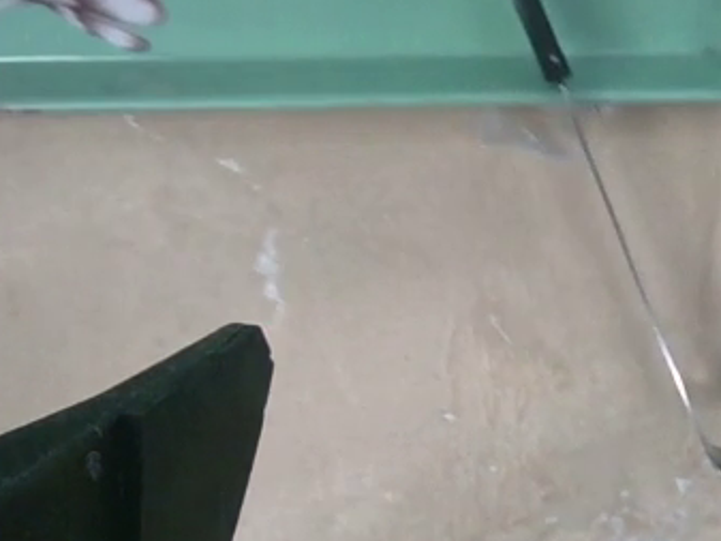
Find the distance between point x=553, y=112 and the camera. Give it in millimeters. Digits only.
237
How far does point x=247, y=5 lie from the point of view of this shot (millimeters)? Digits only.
238
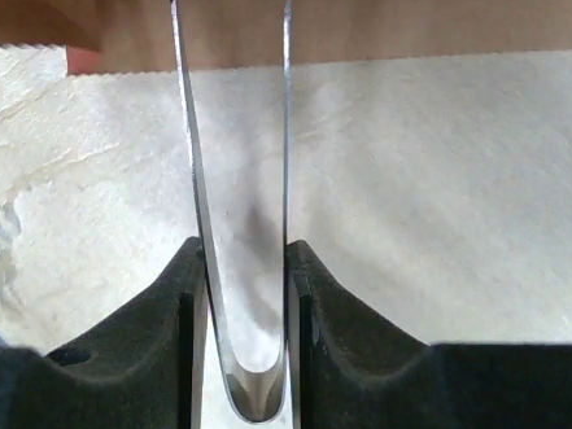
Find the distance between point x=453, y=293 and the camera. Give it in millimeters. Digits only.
164
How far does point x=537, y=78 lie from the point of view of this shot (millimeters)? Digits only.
146
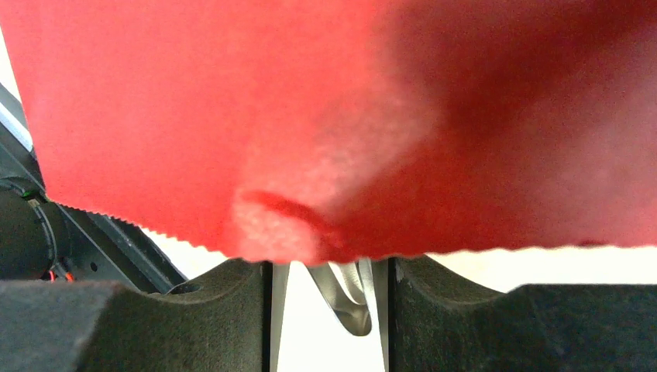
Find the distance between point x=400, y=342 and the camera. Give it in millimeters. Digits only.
86
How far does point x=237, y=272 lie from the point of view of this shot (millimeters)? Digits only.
87
